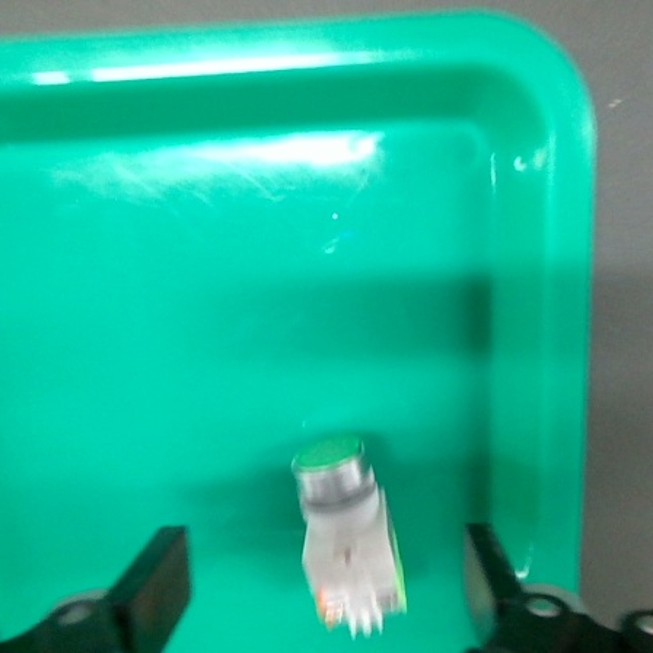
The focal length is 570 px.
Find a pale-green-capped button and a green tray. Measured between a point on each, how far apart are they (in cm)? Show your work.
Pale-green-capped button: at (346, 532), depth ≈ 19.0 cm
Green tray: at (184, 292), depth ≈ 20.1 cm
Difference in the image plane ≈ 10.1 cm
Depth difference = 20.1 - 19.0 = 1.1 cm
Distance = √(difference in the image plane² + depth difference²) = √(10.1² + 1.1²) = 10.2 cm
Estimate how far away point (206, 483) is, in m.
0.220
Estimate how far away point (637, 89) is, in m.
0.186
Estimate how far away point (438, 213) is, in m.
0.194
